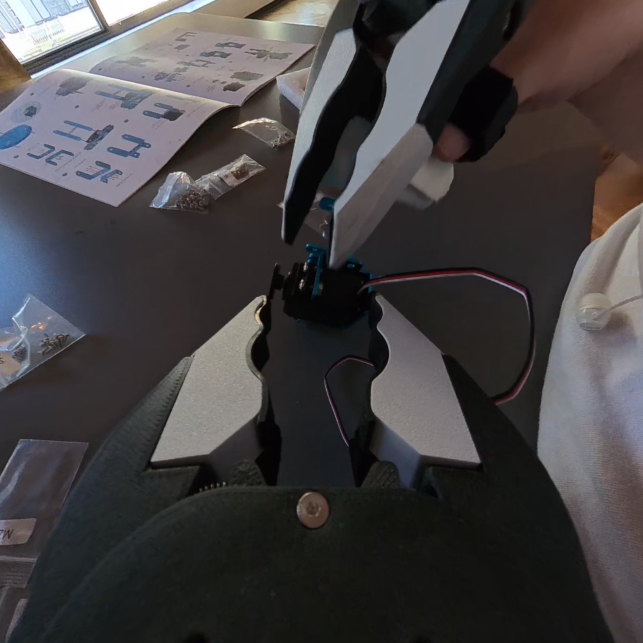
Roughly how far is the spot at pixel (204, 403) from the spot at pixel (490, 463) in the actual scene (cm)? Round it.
7

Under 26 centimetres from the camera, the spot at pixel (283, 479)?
yes

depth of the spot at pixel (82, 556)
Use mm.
48

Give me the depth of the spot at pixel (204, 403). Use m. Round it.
0.08

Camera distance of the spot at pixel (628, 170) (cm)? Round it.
179

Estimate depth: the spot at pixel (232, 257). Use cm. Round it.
22

